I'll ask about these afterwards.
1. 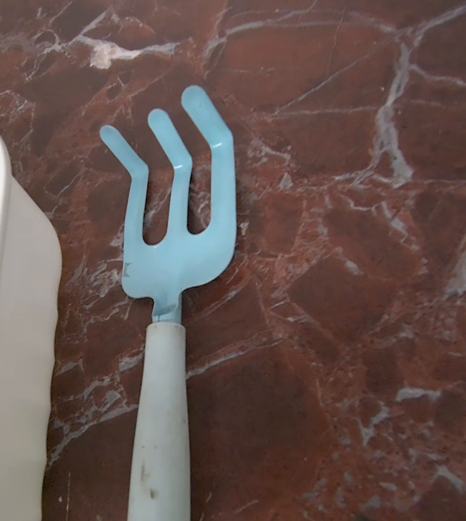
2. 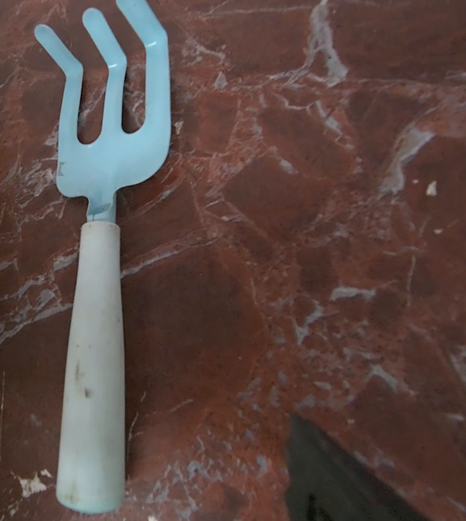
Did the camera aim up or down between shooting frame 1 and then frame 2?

down

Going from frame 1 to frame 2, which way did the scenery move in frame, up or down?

up

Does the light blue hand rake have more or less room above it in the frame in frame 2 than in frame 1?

less

